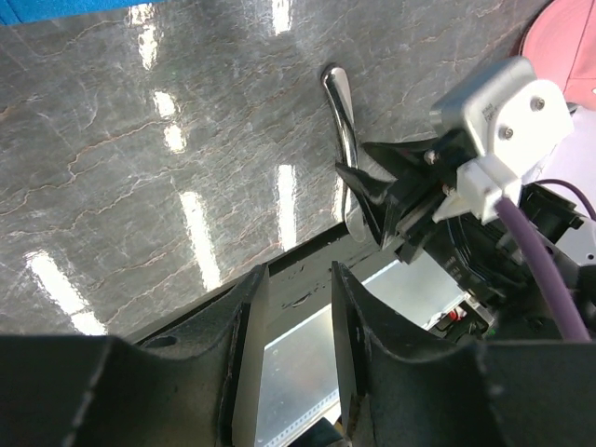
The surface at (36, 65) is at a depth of 15.2cm.
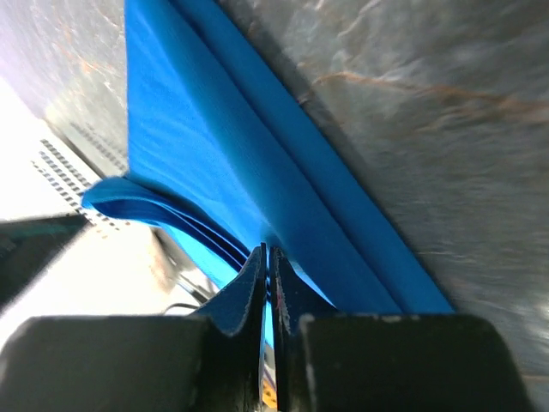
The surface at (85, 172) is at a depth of 42.5cm.
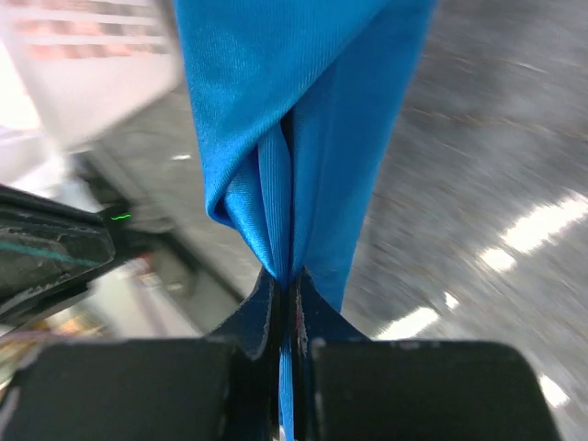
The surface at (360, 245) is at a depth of 20.9cm.
